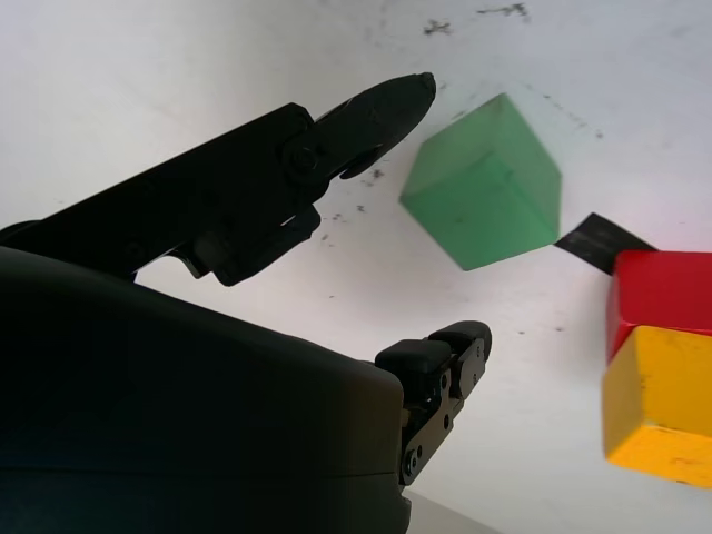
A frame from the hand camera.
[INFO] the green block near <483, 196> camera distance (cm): 16.7
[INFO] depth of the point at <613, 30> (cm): 15.5
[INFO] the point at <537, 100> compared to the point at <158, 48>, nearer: point at <537, 100>
